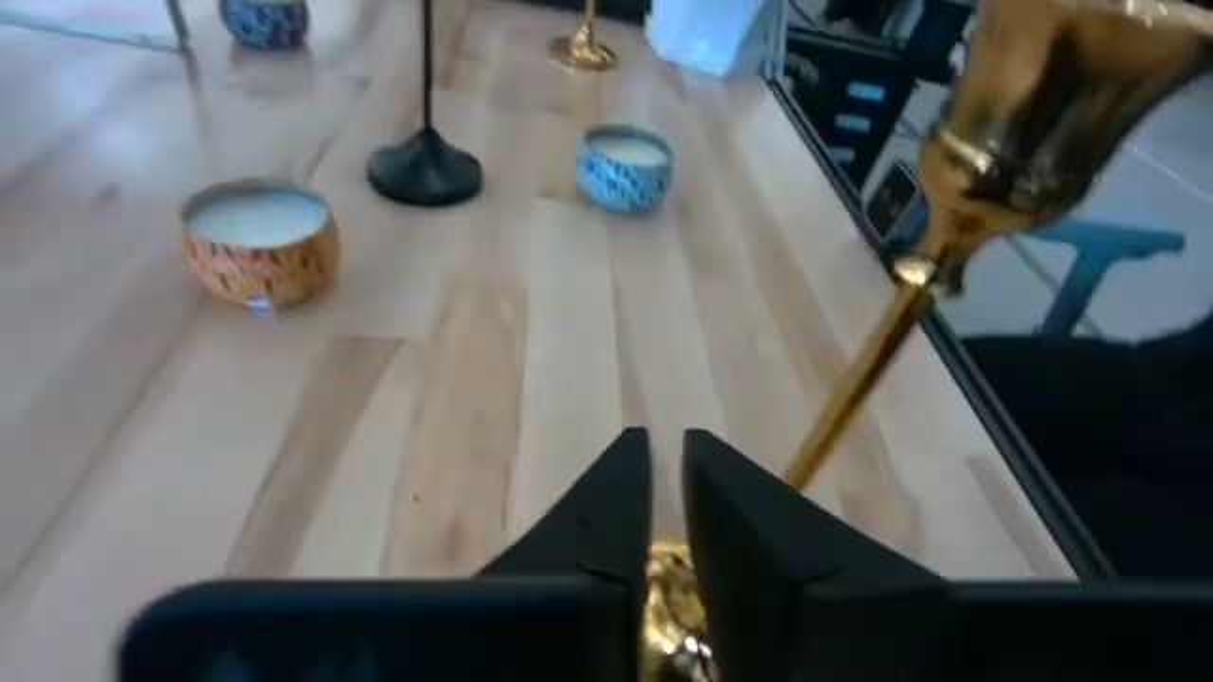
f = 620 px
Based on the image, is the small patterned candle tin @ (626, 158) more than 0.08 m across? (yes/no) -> no
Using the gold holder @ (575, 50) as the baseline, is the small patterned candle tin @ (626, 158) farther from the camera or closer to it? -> closer
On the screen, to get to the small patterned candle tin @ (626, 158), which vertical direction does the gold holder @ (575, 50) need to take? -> down
